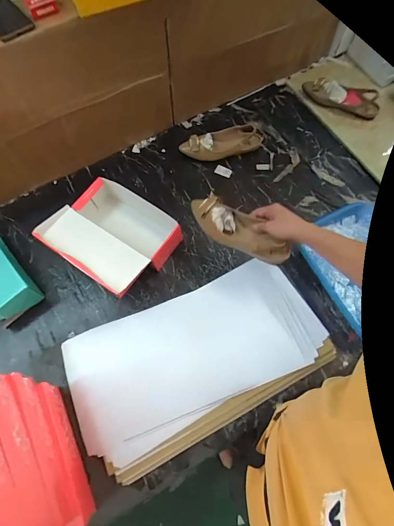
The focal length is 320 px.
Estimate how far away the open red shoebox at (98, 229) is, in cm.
87.0
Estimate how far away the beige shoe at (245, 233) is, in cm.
73.3
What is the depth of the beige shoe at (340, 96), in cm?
106.1
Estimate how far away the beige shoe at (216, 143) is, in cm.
102.3
